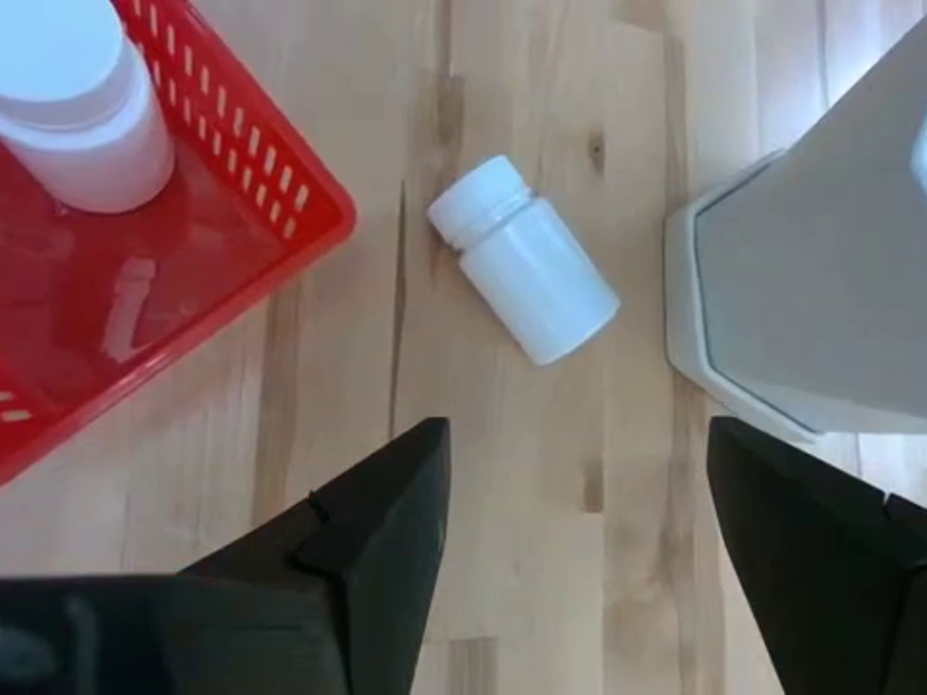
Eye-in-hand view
Vertical direction of the red basket @ (72,298) from the white bottle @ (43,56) in the frame: down
The correct sideways move for the gripper to avoid the red basket @ (72,298) is to the right.
For horizontal centring in the image, the white bottle has to move to the right.
